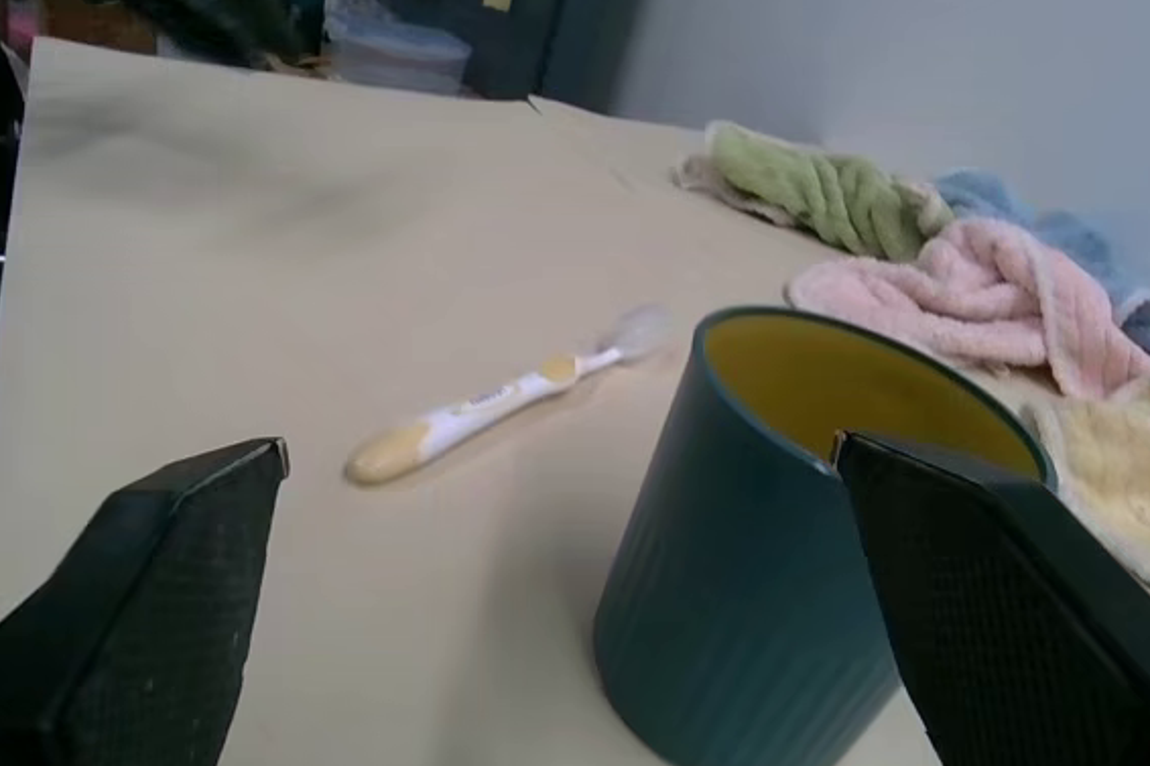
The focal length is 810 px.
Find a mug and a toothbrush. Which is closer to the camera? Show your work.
Mug: pixel (738, 632), depth ≈ 17.6 cm
Toothbrush: pixel (395, 454), depth ≈ 26.4 cm
Comparison: 17.6 < 26.4
Closer to the camera: mug
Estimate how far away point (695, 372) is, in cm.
17.9
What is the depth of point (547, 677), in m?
0.213
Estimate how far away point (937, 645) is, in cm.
7.9
